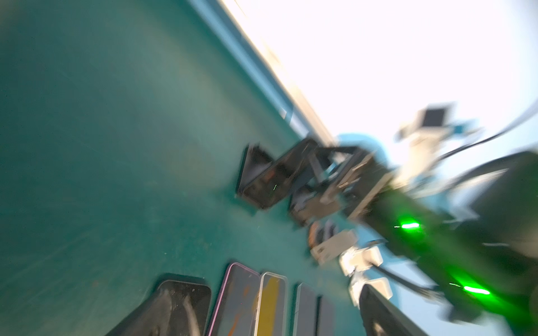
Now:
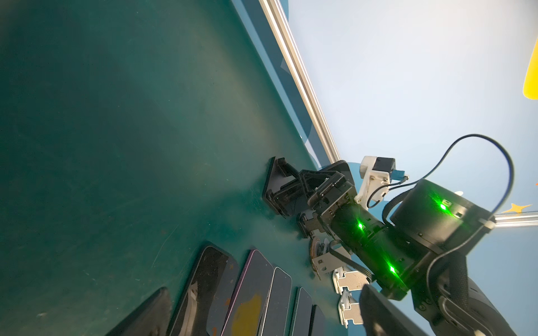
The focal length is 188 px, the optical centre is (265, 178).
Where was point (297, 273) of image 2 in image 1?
[294, 268]
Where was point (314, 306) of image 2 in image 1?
[320, 297]
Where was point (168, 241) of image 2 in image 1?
[106, 291]
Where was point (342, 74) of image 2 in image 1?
[319, 29]
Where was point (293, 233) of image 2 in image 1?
[284, 226]
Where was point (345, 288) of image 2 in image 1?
[356, 267]
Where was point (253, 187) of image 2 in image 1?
[223, 187]
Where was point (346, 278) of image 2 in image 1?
[356, 257]
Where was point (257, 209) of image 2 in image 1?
[233, 215]
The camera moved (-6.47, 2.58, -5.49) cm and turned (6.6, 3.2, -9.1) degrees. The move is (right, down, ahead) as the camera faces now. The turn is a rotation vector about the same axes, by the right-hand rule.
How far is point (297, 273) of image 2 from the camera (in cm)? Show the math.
Same point in image 1: (294, 268)
Lens distortion: small, but non-square pixels can throw off triangulation
Depth by eye ≈ 42.2 cm
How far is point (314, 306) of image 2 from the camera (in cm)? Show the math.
Same point in image 1: (320, 297)
Lens distortion: small, but non-square pixels can throw off triangulation
Depth by eye ≈ 46.2 cm
